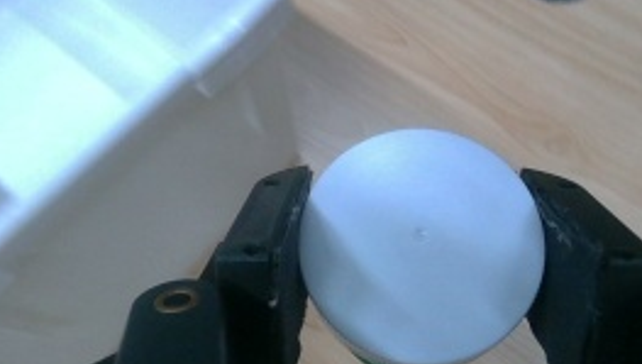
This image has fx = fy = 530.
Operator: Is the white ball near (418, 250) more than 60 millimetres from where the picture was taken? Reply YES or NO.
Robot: YES
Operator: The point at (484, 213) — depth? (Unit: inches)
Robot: About 3.5 inches
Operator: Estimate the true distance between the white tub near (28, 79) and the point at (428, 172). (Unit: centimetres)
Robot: About 30.0 centimetres
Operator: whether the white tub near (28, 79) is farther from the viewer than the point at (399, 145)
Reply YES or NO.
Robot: YES
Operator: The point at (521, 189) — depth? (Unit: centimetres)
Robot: About 9.0 centimetres
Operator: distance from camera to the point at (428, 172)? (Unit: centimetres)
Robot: About 9.2 centimetres
